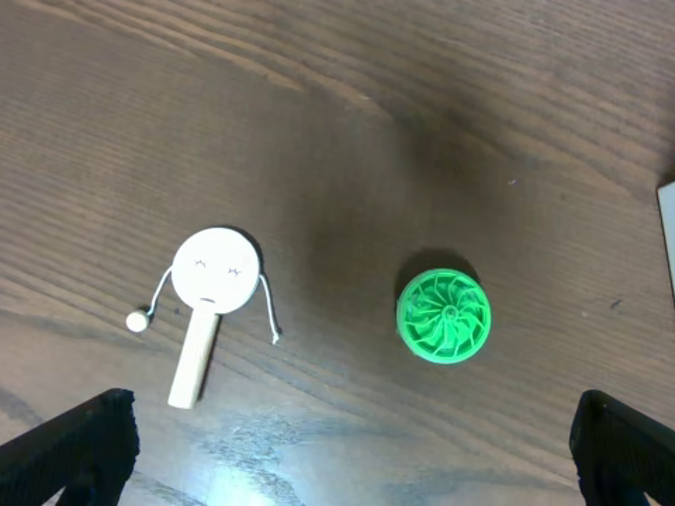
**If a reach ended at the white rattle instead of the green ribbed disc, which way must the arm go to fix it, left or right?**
right

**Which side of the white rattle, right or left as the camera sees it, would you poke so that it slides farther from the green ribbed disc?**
right

